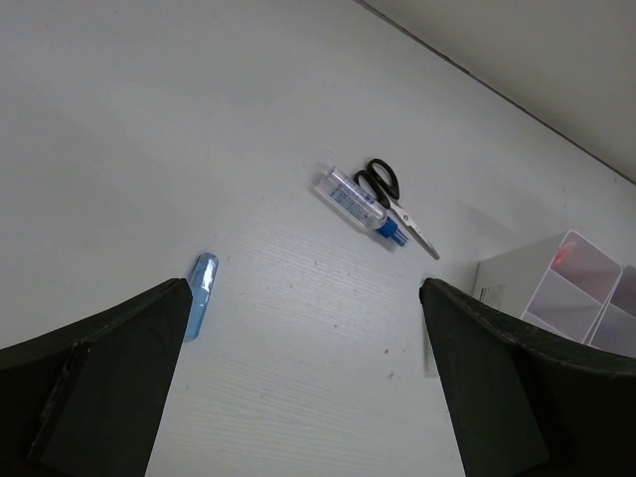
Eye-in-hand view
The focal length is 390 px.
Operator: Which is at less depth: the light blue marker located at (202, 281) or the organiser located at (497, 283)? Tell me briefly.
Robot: I'd say the light blue marker.
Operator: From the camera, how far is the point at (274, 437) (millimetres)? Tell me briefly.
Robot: The point at (274, 437) sits about 371 mm away.
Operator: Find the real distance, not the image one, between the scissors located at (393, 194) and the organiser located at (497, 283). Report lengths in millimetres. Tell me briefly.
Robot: The distance is about 175 mm.
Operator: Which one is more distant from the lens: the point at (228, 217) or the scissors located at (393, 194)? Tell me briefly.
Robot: The scissors located at (393, 194).
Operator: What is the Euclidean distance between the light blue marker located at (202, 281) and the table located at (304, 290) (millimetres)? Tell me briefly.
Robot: About 111 mm apart.
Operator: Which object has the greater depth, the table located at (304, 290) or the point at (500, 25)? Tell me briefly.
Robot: the point at (500, 25)
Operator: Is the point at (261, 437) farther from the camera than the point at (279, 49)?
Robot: no
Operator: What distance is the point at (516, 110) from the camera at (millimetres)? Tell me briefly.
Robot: 687 mm or so.
